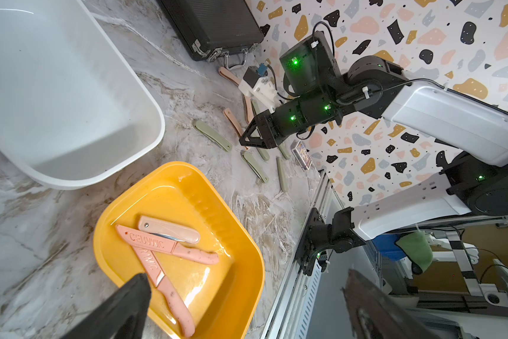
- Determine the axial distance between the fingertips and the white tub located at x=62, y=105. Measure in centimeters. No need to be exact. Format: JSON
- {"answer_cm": 20}
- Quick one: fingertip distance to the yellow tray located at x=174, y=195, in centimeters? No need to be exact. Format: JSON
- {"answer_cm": 26}
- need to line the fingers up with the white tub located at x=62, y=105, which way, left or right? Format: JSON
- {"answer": "left"}
